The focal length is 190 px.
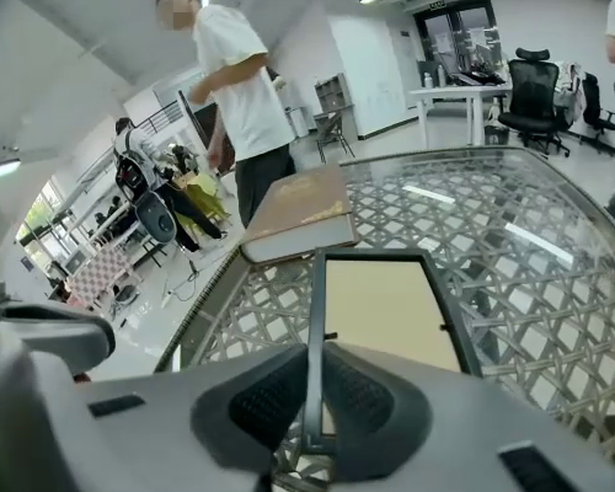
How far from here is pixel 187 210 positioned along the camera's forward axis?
1.62 meters

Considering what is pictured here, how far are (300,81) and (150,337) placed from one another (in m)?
5.24

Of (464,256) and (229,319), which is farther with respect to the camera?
(229,319)

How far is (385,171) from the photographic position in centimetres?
37.9

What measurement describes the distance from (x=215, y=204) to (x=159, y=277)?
3.991 feet

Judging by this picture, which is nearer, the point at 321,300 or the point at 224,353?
the point at 321,300

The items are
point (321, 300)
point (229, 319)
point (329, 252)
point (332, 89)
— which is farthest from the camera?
point (332, 89)

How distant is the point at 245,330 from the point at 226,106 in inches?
29.49

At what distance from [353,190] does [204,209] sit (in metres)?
2.22

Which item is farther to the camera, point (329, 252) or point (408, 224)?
point (408, 224)

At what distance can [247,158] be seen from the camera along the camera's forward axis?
66.0 cm

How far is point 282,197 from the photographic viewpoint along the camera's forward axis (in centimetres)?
30.8

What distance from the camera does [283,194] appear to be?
315 millimetres

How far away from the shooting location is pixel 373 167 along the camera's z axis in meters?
0.41

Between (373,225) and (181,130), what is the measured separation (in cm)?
951.2

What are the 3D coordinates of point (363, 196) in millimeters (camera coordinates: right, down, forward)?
(104, -94, 334)

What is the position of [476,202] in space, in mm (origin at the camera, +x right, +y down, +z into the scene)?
(248, -67, 212)

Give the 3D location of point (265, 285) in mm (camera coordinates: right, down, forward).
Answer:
(-58, 55, 248)

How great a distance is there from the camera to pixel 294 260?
266 mm

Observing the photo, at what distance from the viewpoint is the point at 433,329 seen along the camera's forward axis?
10.8cm

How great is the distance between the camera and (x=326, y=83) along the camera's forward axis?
2.93 meters

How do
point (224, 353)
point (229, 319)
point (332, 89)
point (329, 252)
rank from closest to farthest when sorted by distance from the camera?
point (329, 252) < point (224, 353) < point (229, 319) < point (332, 89)

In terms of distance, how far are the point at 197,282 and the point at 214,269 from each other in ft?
0.68
